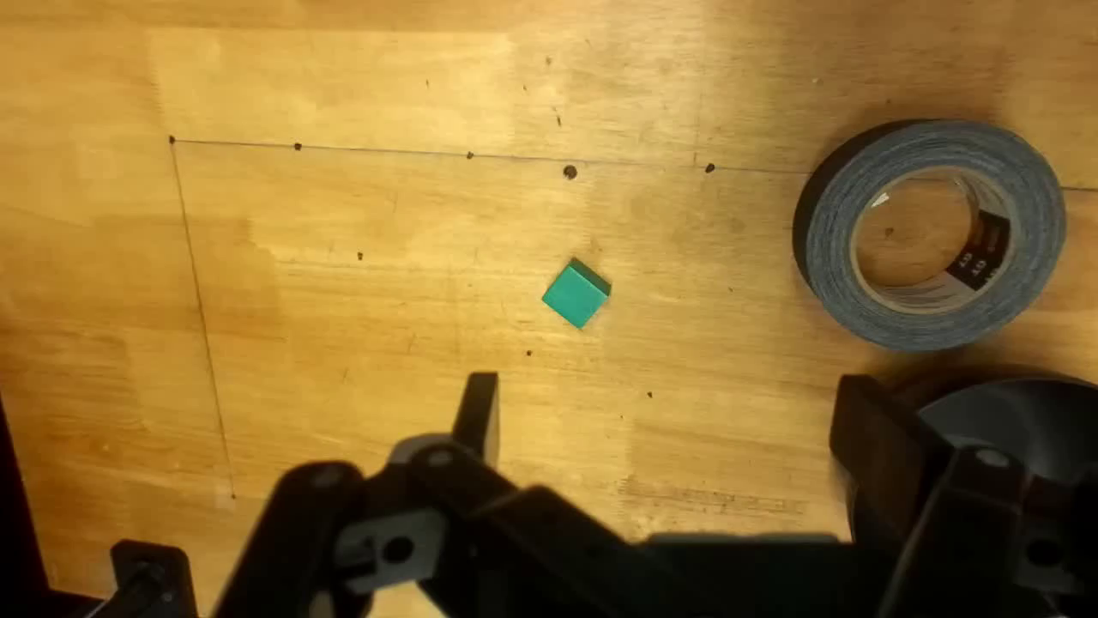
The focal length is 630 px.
[request] Checking: how far is the small green block from my camera right now (inches)?
[reply] 16.6
[request] Can the hand, opened 2 inches, get around the small green block? Answer yes or no.
[reply] yes
